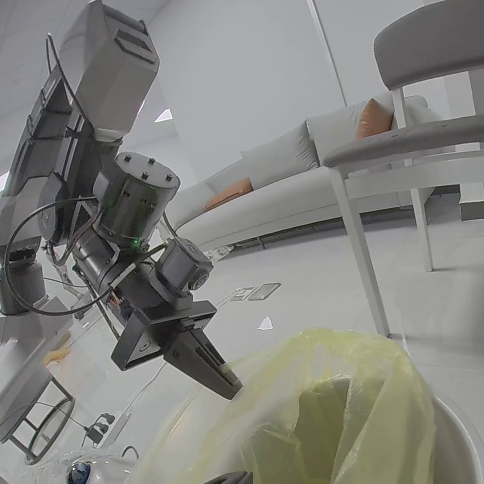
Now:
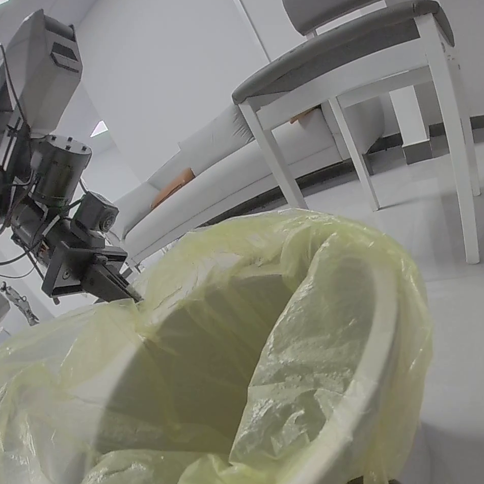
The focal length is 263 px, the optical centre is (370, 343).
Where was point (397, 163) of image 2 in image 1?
[452, 215]
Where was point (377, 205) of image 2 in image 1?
[431, 265]
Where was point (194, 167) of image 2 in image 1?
[253, 179]
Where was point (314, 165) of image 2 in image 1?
[375, 206]
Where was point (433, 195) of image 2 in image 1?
out of view
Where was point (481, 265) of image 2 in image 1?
out of view
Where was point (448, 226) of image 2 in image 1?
out of view
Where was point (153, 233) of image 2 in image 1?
[204, 234]
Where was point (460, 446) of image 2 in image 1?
out of view
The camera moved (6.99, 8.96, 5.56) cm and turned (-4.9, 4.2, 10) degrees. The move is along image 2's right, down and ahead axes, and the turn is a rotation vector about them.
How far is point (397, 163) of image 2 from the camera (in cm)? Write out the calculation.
In image 1: (452, 215)
Lens distortion: too large to triangulate
Depth: about 125.8 cm
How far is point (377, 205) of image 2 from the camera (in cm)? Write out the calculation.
In image 1: (431, 265)
Lens distortion: too large to triangulate
Depth: about 82.8 cm
